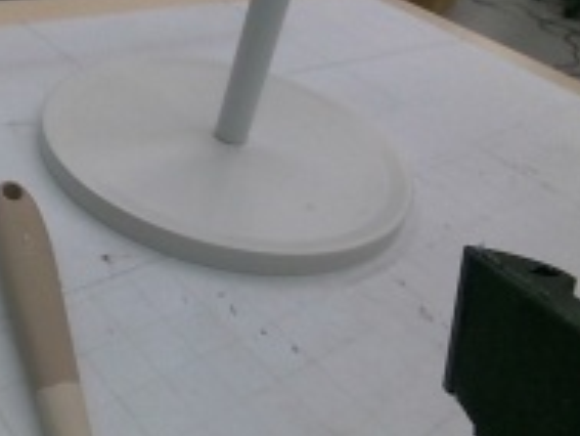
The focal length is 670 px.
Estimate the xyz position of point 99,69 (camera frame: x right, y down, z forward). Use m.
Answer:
(-0.119, -0.093, 0.406)

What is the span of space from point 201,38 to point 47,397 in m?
0.37

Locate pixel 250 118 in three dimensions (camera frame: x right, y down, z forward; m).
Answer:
(-0.023, -0.054, 0.369)

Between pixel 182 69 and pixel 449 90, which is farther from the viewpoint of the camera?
pixel 449 90

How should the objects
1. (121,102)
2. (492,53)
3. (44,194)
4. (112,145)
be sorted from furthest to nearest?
1. (492,53)
2. (121,102)
3. (112,145)
4. (44,194)

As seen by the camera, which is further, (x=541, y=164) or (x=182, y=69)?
(x=541, y=164)

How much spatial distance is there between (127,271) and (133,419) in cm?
7.7

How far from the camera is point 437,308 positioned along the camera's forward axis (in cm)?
32.6

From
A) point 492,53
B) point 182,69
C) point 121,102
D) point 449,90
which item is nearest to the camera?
point 121,102

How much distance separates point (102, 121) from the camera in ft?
1.17

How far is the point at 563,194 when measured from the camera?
18.19 inches

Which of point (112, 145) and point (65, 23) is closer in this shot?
point (112, 145)

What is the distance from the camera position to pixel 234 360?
26.0cm

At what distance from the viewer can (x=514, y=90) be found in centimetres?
60.0

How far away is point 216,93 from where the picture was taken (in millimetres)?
420

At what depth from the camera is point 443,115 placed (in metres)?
0.52

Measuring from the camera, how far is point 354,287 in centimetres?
32.0

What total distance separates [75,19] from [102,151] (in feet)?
0.68

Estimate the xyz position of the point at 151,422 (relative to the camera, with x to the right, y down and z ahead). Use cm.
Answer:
(-4.8, 7.1, 22.4)

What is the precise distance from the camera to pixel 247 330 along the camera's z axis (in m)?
0.28

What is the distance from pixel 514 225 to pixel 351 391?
18.7cm

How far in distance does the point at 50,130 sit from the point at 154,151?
0.06 metres

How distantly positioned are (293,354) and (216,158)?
0.13m
